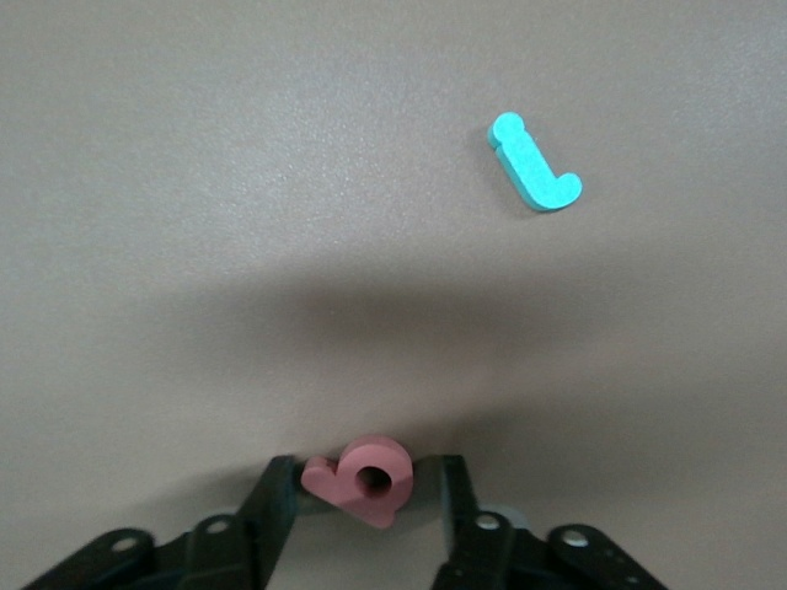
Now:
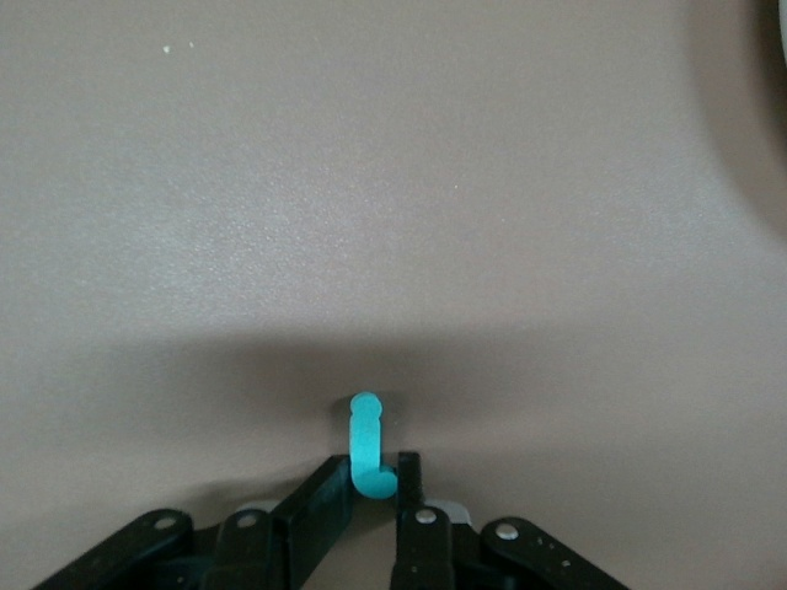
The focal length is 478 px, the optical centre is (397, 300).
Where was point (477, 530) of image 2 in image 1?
on the gripper
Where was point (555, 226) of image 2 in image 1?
out of view
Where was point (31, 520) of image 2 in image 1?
[194, 261]
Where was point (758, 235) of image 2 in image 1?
out of view
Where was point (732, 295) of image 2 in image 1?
out of view
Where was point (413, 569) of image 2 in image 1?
on the gripper
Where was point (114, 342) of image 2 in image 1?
[237, 74]
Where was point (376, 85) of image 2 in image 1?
out of view
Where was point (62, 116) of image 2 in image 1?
out of view
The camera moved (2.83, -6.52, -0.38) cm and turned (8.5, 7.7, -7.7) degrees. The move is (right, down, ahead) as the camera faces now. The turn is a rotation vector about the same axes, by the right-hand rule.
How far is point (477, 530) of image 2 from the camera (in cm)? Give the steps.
In image 1: it moves with the camera, so can't triangulate
Depth by eye ≈ 16.5 cm
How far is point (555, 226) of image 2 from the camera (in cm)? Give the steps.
In image 1: out of view, so can't triangulate
Depth by eye ≈ 17.0 cm
